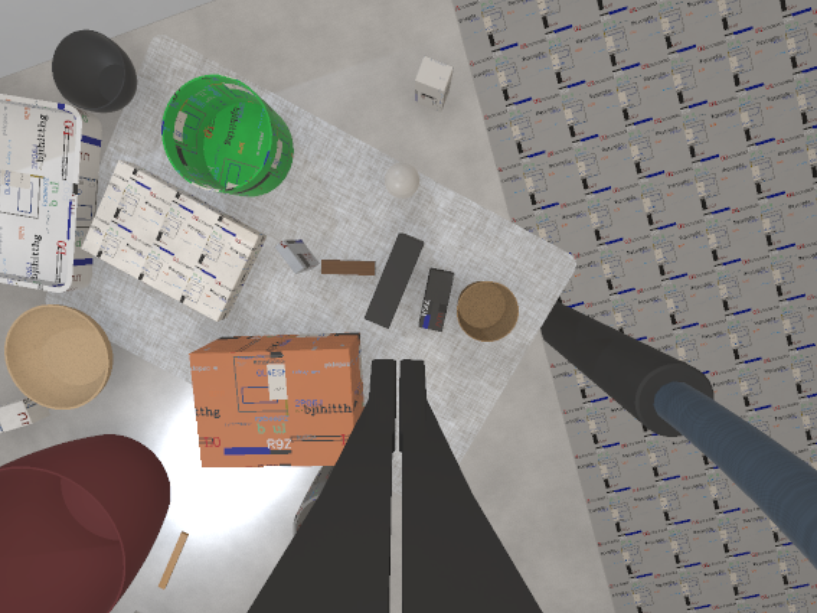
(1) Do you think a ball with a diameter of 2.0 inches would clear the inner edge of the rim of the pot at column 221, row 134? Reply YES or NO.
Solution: YES
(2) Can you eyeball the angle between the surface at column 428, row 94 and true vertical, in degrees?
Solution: 0
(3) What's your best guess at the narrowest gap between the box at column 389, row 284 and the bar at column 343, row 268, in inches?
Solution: 0.6
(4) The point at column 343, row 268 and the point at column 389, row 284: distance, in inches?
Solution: 5.6
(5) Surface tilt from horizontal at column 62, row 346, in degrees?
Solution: 0
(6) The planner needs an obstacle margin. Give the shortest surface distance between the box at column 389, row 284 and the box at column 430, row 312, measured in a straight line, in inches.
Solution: 0.7
